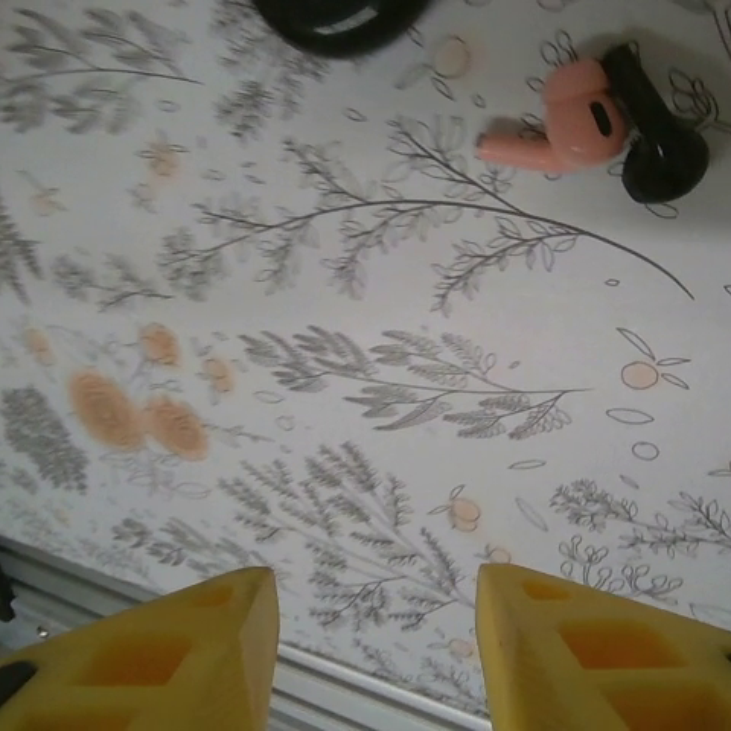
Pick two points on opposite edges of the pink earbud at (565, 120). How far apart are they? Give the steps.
True span ≈ 3.1 cm
Endpoints: (479, 154), (613, 102)
Span in pixels = sqrt((613 - 479)^2 + (154 - 102)^2) = 144 px
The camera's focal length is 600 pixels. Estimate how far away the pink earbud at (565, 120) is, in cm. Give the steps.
Distance from the camera = focal length * true span / span in pixels = 600 * 3.1 / 144 = 12.9 cm
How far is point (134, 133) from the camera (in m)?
0.184
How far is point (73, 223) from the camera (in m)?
0.213
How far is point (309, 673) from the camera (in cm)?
28.4
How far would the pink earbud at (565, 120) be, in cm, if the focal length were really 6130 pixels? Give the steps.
Distance from the camera = focal length * true span / span in pixels = 6130 * 3.1 / 144 = 132.0 cm
